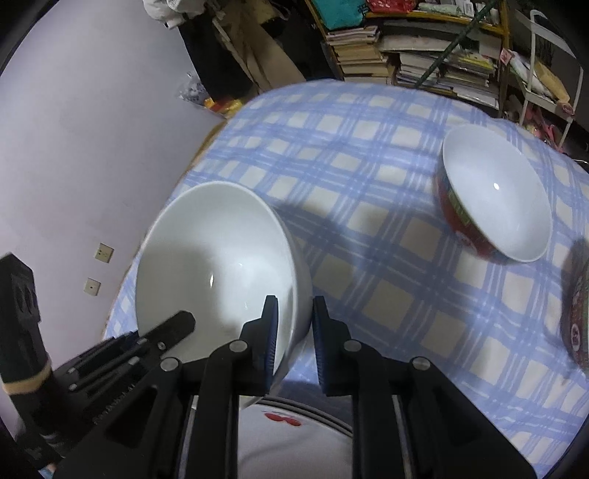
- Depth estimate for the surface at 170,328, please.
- The distance from the camera to the surface at 170,328 is 137 millimetres.
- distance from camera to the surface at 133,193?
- The surface at 133,193 has a depth from the camera of 870 millimetres.
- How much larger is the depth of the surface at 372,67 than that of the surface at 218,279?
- Relative to the camera, the surface at 372,67 is deeper than the surface at 218,279 by 463 millimetres.
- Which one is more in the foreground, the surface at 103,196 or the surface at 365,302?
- The surface at 103,196 and the surface at 365,302 differ in depth, and the closer of them is the surface at 365,302.
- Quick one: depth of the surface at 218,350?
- Relative to the camera, the surface at 218,350 sits at a depth of 73 millimetres.
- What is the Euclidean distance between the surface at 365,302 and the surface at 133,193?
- A straight line from the surface at 365,302 to the surface at 133,193 would be 1121 millimetres long.
